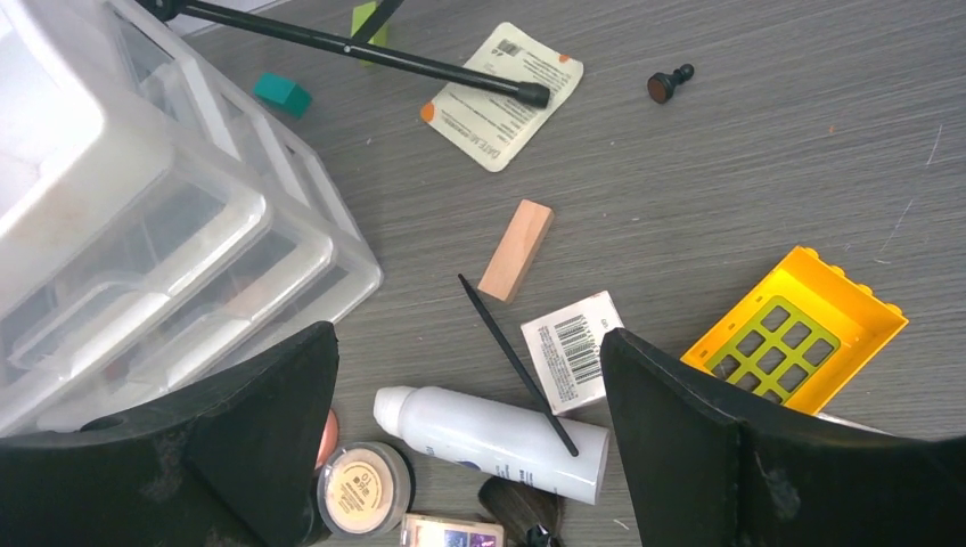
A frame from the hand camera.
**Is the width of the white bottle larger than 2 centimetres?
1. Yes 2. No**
1.

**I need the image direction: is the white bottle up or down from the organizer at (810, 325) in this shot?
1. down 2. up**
1.

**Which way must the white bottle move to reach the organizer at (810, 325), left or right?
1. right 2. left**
1.

